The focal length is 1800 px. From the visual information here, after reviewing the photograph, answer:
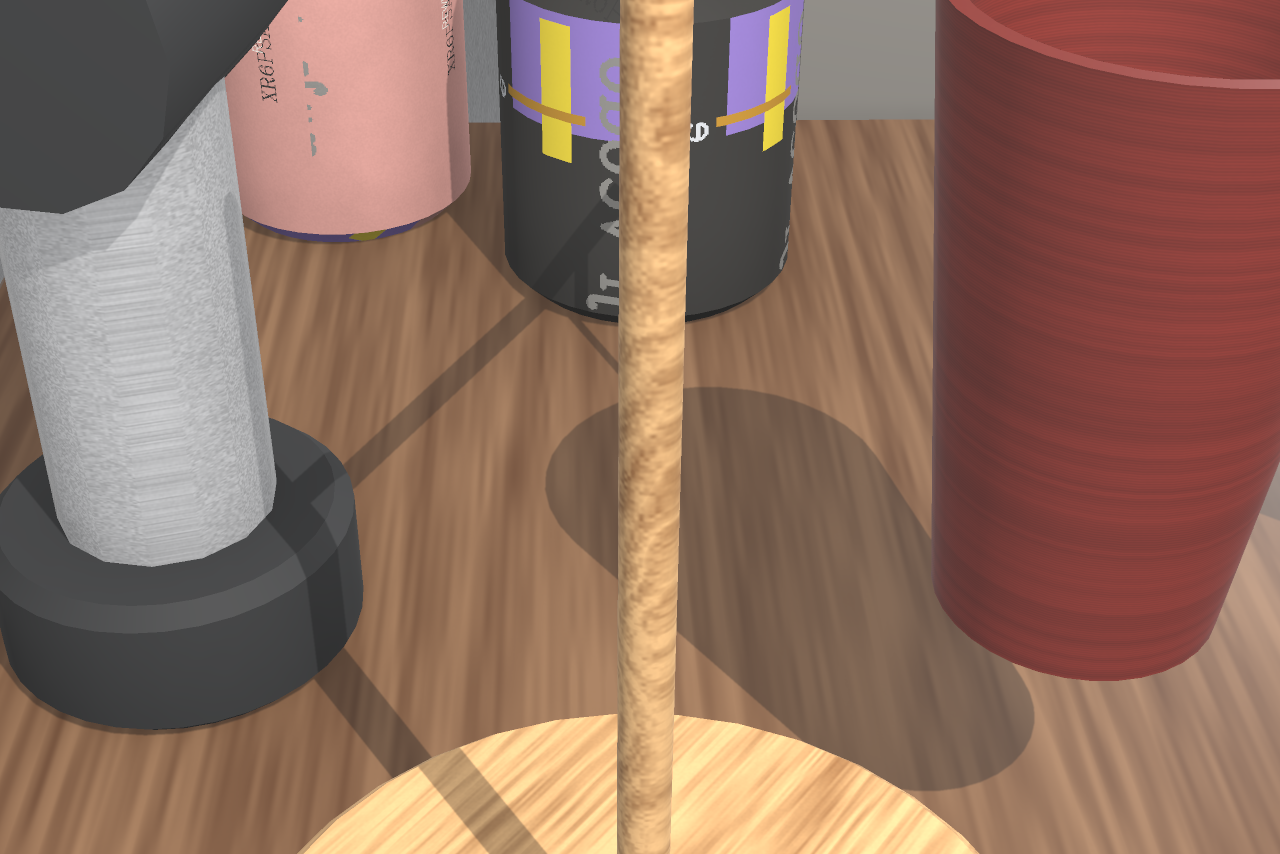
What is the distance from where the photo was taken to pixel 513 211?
53.2cm

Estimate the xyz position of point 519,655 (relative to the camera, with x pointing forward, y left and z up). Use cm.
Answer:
(41.2, 2.8, -5.2)

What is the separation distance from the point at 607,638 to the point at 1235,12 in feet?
0.650

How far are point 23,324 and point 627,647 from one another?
0.160 m

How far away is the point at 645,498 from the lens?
0.813 feet

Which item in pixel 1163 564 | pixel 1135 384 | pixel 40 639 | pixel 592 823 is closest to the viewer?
pixel 1135 384

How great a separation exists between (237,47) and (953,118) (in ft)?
0.469

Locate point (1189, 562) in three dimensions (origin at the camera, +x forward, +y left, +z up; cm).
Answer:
(29.4, -9.0, -2.2)

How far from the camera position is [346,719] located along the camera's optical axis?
0.394m

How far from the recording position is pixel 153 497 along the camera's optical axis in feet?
1.220

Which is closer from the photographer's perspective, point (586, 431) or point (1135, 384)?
point (1135, 384)

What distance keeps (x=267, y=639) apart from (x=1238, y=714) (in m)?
0.213

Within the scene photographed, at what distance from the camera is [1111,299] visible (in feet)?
0.855

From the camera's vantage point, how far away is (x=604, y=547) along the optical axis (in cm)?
44.5

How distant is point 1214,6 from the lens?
0.978 feet

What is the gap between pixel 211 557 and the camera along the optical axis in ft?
1.260

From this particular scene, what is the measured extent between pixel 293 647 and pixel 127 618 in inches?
1.46

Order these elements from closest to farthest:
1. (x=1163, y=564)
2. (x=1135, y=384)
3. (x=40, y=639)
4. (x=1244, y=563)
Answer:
(x=1135, y=384) → (x=1163, y=564) → (x=40, y=639) → (x=1244, y=563)

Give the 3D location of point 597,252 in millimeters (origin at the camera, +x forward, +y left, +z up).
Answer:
(514, 12, 50)

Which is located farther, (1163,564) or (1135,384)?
(1163,564)

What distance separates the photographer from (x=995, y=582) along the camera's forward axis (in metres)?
0.306

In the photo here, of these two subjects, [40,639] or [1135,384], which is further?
[40,639]

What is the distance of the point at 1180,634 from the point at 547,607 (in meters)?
0.165
